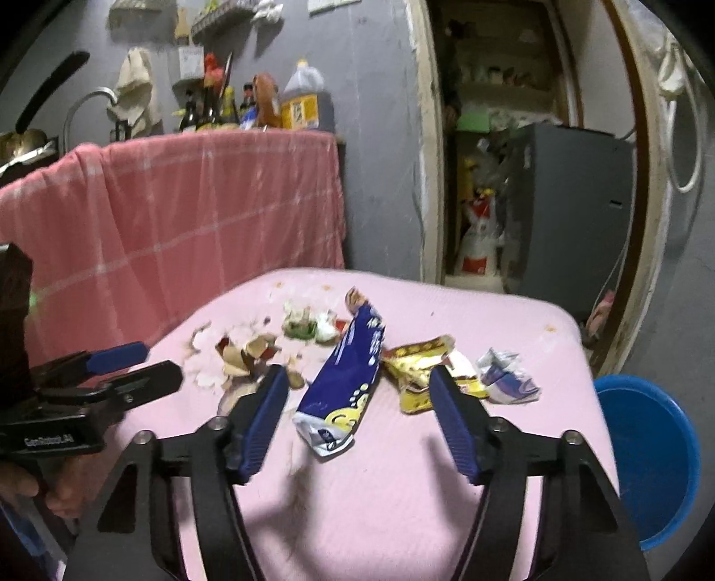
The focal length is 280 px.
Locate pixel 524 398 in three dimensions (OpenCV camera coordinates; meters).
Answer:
(0.121, 0.072, 0.158)

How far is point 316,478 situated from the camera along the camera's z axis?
0.127 metres

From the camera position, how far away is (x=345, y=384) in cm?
18.5

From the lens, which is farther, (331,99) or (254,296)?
(331,99)

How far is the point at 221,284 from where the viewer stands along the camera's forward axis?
39.4 centimetres

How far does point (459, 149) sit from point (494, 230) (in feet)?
1.741

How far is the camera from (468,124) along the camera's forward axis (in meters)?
1.345

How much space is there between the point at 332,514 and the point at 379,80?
814 millimetres

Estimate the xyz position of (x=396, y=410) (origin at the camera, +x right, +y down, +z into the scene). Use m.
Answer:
(0.029, 0.077, 0.174)

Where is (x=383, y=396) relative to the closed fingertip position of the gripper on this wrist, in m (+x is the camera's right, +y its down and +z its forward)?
(0.020, 0.035, 0.059)

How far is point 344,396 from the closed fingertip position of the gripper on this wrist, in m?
0.054

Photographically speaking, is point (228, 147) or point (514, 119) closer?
point (228, 147)

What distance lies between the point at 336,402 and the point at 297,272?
0.875ft

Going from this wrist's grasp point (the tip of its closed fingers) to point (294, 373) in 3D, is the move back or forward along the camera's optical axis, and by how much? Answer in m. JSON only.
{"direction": "forward", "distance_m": 0.074}

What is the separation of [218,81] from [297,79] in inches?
14.71

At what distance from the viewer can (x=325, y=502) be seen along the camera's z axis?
0.376ft

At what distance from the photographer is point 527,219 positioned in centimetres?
92.9

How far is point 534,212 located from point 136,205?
3.694ft

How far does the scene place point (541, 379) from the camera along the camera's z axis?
17.8 centimetres

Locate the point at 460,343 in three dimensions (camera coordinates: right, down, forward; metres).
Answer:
(0.098, 0.043, 0.240)

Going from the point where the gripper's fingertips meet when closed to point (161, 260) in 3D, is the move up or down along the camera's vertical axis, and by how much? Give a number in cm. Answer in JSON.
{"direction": "up", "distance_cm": 8.4}

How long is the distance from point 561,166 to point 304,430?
111.9 cm

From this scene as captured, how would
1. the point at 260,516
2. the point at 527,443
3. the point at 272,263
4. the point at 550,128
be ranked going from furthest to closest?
the point at 550,128, the point at 272,263, the point at 260,516, the point at 527,443

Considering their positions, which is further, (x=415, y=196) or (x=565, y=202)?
(x=565, y=202)

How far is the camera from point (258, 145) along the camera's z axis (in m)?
0.391

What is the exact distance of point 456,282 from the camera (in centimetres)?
147.7

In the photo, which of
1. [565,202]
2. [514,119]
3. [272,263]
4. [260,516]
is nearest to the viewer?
[260,516]
